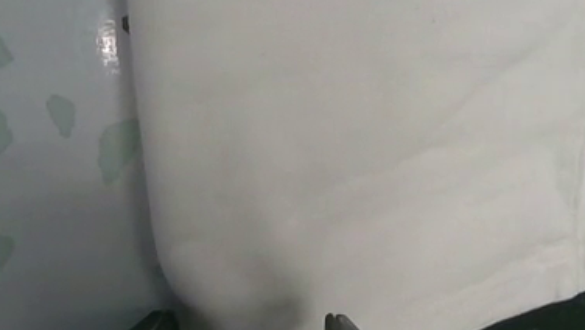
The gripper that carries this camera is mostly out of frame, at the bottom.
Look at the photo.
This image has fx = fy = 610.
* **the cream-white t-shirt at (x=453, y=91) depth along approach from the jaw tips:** 52 mm
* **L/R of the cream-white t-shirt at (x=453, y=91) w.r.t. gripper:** right
